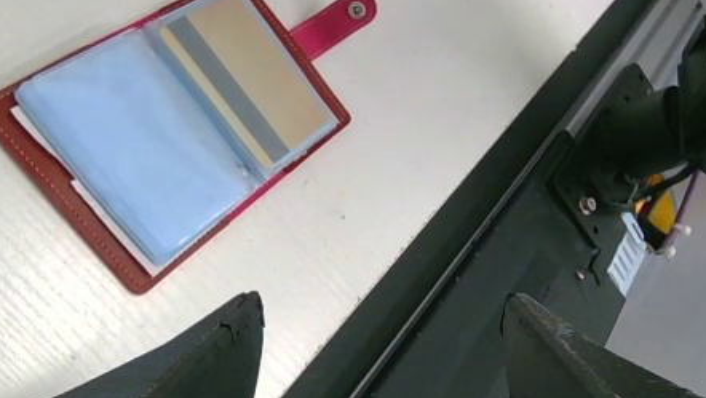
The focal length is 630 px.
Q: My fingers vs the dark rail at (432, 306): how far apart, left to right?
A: right by 2.8 cm
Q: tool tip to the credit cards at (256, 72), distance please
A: approx. 21.5 cm
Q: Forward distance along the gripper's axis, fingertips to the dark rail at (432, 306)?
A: approx. 12.6 cm
